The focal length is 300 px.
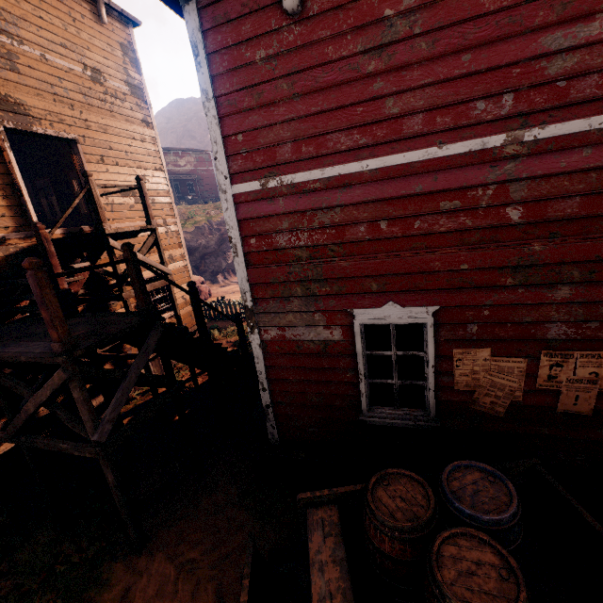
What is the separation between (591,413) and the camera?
3.40 metres

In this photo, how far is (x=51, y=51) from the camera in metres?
7.32

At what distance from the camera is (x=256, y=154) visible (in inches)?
143

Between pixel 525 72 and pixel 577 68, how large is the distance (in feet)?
1.26

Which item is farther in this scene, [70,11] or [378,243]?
[70,11]

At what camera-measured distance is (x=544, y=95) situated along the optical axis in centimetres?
272

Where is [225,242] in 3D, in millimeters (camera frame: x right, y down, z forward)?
(-6655, -5167, 26453)

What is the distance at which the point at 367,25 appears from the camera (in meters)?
2.95

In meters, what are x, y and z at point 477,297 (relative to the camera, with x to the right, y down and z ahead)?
(1.98, -0.05, 3.40)

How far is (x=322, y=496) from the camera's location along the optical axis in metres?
3.32

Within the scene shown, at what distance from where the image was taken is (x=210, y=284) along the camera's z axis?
24125 mm

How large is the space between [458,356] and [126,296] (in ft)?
21.6

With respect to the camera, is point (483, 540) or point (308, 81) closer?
point (483, 540)

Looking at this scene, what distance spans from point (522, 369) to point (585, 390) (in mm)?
643

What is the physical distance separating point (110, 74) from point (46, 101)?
2526mm

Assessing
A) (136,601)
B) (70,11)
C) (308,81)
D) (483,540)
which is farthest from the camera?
(70,11)

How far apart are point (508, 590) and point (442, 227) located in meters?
3.04

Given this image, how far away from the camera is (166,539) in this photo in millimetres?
4785

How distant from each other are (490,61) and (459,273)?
1.98m

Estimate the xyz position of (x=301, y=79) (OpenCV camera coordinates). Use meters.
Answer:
(0.01, -2.39, 3.25)

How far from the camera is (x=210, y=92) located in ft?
11.6

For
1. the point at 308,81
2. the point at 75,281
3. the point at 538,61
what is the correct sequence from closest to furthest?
the point at 538,61
the point at 308,81
the point at 75,281

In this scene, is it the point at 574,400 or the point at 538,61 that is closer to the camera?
the point at 538,61
